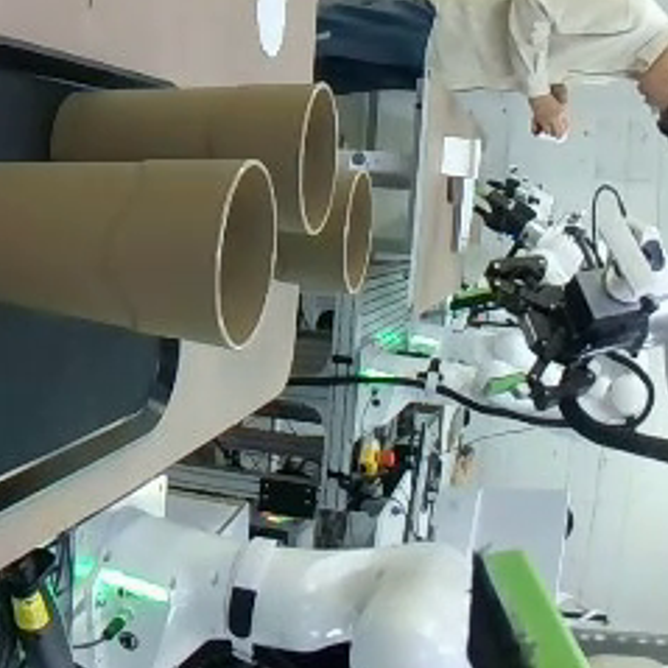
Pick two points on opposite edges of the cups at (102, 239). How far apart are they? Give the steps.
Real span ≈ 7.4 cm
Endpoints: (102, 160), (102, 322)
Span in pixels = 322 − 160 = 162 px
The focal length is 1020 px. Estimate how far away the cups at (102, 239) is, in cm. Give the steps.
Distance from the camera = focal length × real span ÷ span in pixels = 1020 × 7.4 ÷ 162 = 46.6 cm
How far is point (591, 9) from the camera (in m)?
2.225
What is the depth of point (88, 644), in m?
0.978
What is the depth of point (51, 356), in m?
0.619
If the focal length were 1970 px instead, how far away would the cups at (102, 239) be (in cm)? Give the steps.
Distance from the camera = focal length × real span ÷ span in pixels = 1970 × 7.4 ÷ 162 = 90.0 cm
